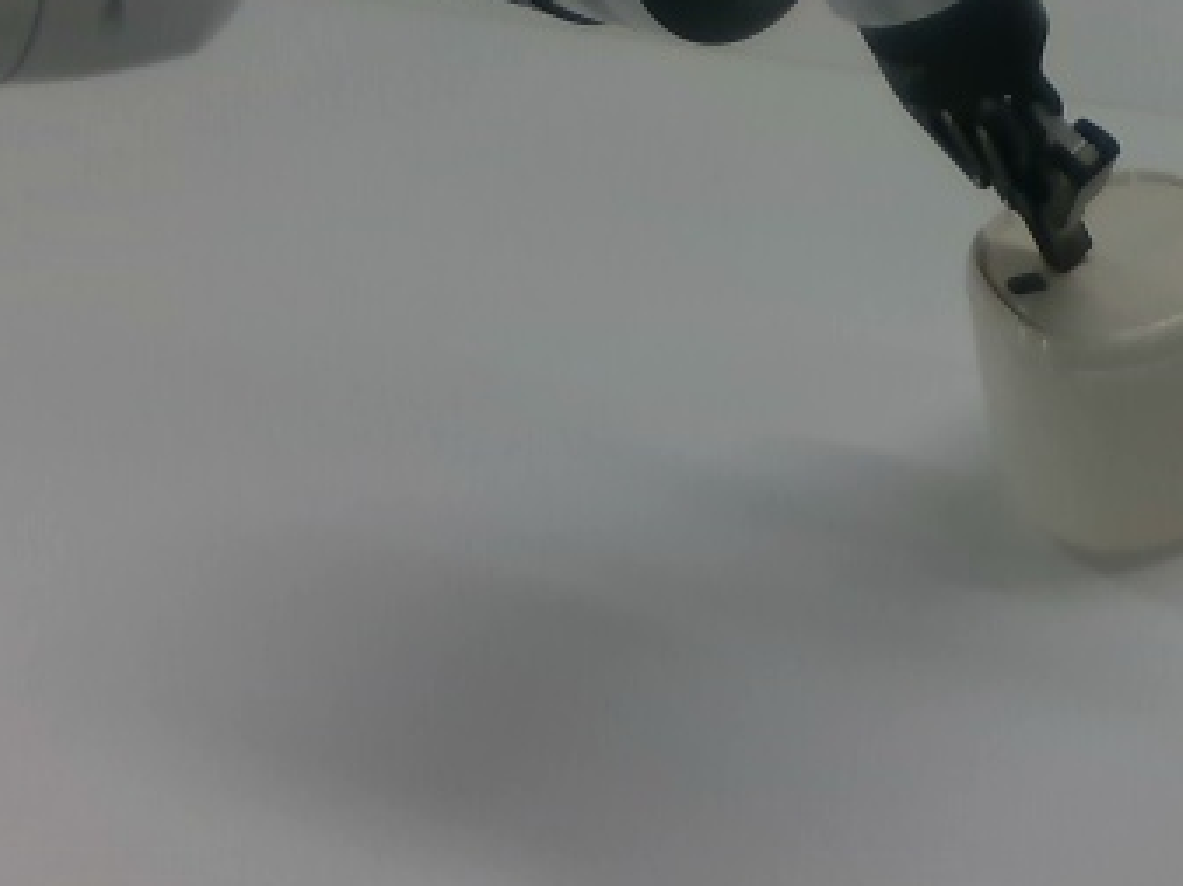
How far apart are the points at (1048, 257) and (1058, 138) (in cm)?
10.2
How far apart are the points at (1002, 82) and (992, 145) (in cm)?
4.1
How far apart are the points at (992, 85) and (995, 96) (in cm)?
0.6
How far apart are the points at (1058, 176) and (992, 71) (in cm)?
5.7
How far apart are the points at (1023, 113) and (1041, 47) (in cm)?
2.9
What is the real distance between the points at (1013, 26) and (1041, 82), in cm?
3.1
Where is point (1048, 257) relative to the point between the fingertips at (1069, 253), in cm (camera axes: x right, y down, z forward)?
-1.1, 0.1, -0.8
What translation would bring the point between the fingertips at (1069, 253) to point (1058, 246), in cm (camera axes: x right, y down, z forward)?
-0.7, -0.4, -1.6
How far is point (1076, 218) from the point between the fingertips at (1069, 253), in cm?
3.0
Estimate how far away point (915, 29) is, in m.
0.866
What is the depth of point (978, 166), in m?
0.949
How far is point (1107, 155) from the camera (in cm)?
89.4
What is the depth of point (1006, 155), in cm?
92.0
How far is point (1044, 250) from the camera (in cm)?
97.7
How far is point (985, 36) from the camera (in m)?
0.867
